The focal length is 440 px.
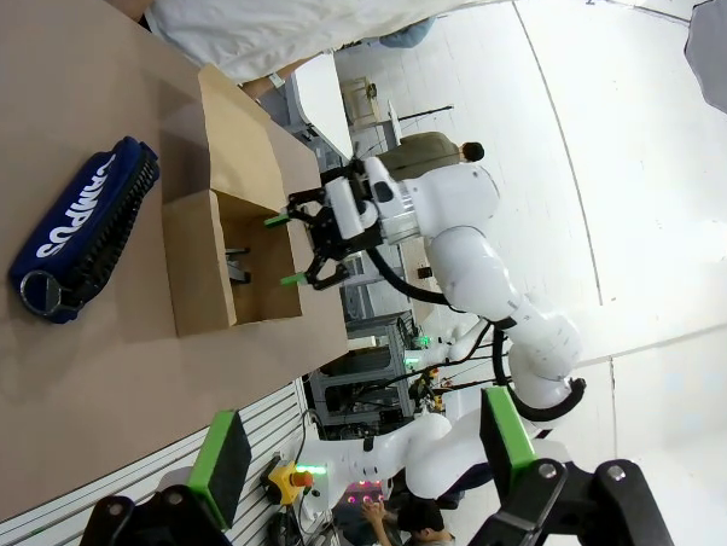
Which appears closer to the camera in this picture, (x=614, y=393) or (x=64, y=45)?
(x=64, y=45)

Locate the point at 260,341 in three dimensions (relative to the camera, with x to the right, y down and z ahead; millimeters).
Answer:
(-183, 121, 756)

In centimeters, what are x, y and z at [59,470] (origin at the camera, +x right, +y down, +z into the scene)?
(-28.3, 18.2, 30.8)

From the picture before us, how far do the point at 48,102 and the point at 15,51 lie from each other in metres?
0.075

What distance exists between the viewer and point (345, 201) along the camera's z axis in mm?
540

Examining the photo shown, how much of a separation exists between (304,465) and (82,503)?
2.046ft

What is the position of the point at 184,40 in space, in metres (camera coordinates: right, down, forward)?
(-0.315, -0.414, 0.656)

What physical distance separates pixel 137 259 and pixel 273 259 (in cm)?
30.4

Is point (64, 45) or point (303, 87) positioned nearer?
point (64, 45)

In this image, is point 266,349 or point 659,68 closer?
point 266,349

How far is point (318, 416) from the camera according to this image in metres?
2.707

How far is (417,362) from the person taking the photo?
2.659 m

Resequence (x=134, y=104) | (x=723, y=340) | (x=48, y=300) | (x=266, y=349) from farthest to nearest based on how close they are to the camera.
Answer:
(x=723, y=340) → (x=266, y=349) → (x=134, y=104) → (x=48, y=300)

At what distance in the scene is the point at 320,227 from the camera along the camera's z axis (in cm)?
62.2

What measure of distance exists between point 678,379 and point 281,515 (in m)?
4.197

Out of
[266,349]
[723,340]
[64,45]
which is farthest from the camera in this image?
[723,340]

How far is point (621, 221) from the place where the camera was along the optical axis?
11.994ft

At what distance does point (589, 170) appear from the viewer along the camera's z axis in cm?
372.8

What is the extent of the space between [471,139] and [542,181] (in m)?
0.800

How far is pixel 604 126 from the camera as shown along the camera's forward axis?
3655 mm

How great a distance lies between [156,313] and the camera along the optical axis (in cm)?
50.6

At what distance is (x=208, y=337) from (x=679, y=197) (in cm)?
443.2

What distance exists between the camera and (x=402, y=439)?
1.001 metres
